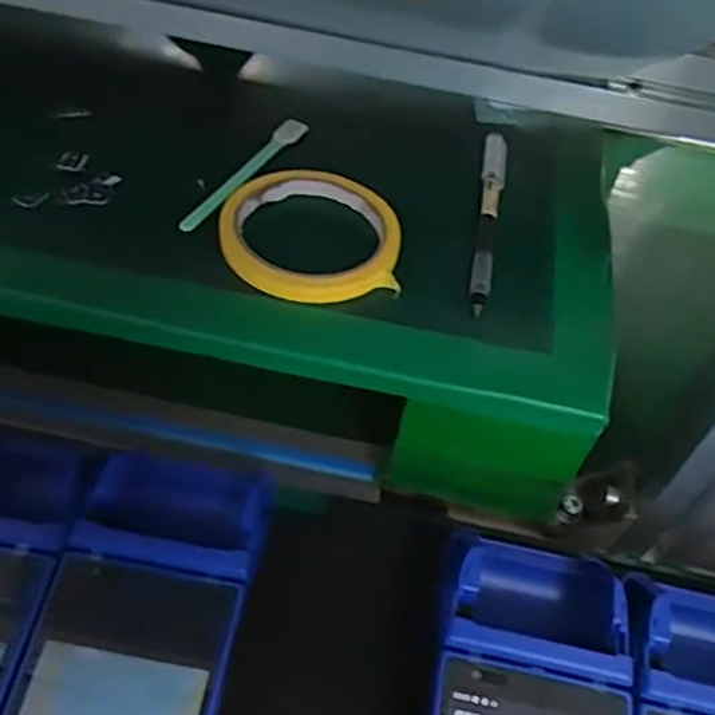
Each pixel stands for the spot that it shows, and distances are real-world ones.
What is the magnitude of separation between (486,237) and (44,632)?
0.277 m

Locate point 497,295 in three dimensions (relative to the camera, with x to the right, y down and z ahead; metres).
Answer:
(0.070, -0.031, 0.374)

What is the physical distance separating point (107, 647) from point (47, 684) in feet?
0.082

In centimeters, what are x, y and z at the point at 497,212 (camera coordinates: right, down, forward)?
(7.6, -7.9, 40.8)

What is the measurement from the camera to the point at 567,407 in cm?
34.2

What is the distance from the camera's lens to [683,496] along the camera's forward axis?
0.358 meters

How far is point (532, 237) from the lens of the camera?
0.404 meters

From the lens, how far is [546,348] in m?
0.362

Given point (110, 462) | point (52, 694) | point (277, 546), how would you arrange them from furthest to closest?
point (277, 546), point (110, 462), point (52, 694)

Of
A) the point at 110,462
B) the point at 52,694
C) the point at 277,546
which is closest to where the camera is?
the point at 52,694

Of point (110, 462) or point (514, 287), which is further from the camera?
point (514, 287)

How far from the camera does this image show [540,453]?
1.201 feet

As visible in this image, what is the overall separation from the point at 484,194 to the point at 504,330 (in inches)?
3.49

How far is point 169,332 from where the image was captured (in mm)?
356

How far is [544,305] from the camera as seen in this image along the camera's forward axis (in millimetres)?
376

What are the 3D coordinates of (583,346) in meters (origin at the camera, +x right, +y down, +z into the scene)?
(0.109, -0.006, 0.364)

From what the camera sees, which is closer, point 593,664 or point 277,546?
point 593,664

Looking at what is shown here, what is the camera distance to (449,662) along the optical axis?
30.8 centimetres

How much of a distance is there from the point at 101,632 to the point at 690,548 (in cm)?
29.1

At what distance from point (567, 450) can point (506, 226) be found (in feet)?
0.409

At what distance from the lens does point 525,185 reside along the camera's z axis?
0.429 meters

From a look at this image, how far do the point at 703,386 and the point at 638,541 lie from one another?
107mm

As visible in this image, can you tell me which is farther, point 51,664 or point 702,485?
point 702,485
